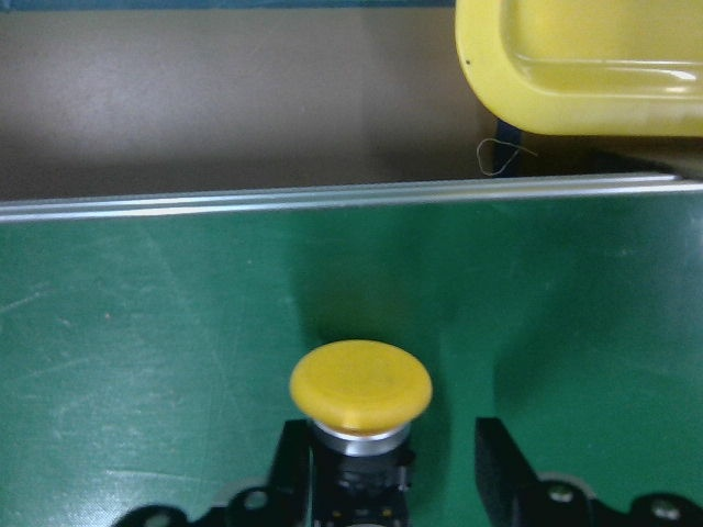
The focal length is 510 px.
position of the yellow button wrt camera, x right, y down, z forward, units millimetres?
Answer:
(2, 33, 138)
